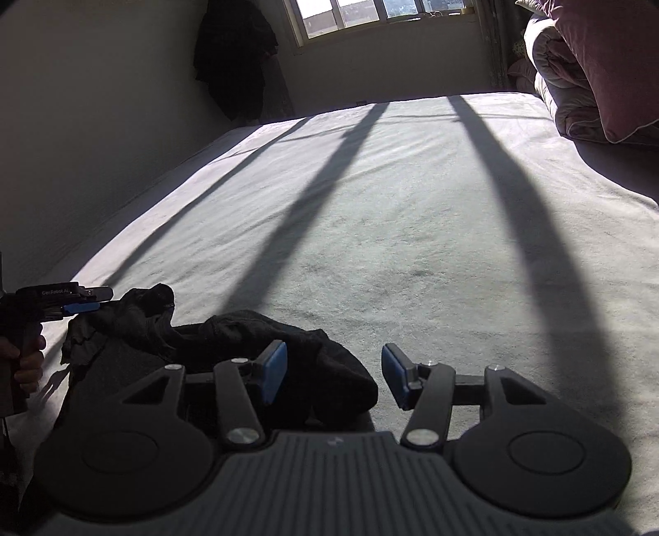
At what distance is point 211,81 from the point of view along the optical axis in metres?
1.829

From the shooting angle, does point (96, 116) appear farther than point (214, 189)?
Yes

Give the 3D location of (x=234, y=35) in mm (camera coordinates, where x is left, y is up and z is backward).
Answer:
(711, 1716, -1628)

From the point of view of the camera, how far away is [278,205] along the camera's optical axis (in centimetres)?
48.5

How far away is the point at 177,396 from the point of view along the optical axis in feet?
0.222

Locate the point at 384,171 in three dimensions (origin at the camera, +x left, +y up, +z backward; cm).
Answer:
(-8.5, 17.0, -48.3)

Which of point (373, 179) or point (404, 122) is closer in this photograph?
point (373, 179)

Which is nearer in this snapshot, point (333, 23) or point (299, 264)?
point (299, 264)

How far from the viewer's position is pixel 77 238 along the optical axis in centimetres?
121.4

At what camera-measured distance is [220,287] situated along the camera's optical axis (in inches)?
13.30

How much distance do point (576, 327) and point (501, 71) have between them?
6.558 ft

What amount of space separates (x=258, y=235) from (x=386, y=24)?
2165mm

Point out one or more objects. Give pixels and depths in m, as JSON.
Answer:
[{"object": "sunlit bed sheet", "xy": [412, 205], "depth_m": 0.370}]

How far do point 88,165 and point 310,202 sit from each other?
1615mm

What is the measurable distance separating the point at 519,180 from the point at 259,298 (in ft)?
1.195

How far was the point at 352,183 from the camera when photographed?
472 millimetres

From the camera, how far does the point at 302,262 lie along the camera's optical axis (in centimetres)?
32.9

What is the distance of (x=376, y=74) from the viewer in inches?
74.78
